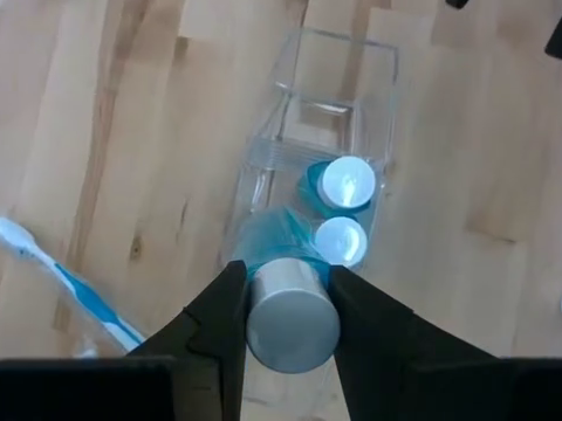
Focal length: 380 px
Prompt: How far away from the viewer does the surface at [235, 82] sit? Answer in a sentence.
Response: The z-distance from the camera to the surface at [235, 82] is 26.5 cm.

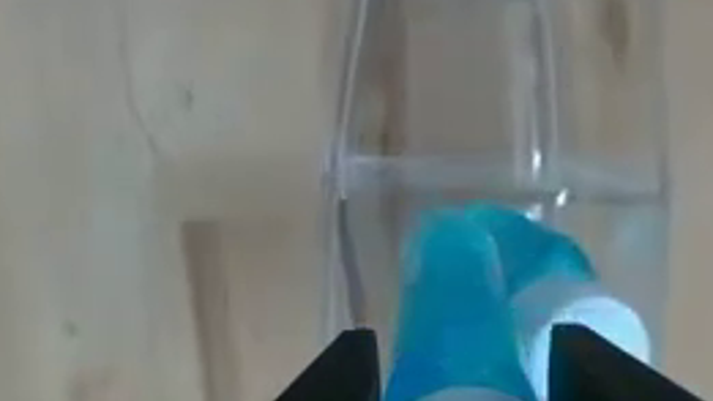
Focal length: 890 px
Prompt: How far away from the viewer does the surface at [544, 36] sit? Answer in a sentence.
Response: The z-distance from the camera to the surface at [544, 36] is 24.7 cm.

